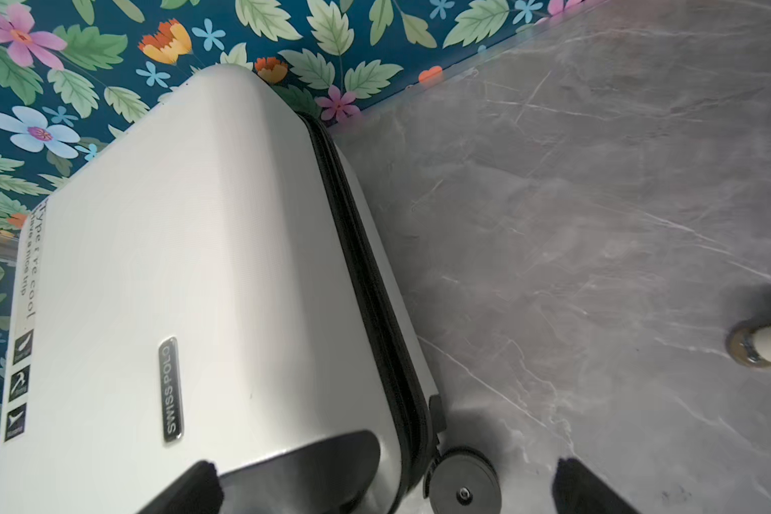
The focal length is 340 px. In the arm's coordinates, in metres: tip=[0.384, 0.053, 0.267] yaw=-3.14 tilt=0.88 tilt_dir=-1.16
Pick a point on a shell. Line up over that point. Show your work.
Shell: pixel (192, 304)
Where the gripper would land: (499, 425)
Error right in the picture: about -0.141 m
Error up in the picture: about 0.071 m
Picture right, in the arm's axes = (cos(yaw), sin(yaw)) = (cos(-3.14), sin(-3.14)) = (-1.000, -0.002)
Picture up, in the arm's axes = (-sin(yaw), cos(yaw)) = (0.002, -1.000)
Move = error right * picture right + error up * picture up = -0.141 * (-1.000, -0.002) + 0.071 * (0.002, -1.000) = (0.141, -0.071) m
New position = tip + move = (0.384, 0.053) + (0.141, -0.071) = (0.525, -0.018) m
Distance to move = sqrt(0.141^2 + (-0.071)^2) = 0.158 m
Lined up before moving (within 0.02 m)? 0.158 >= 0.02, so no
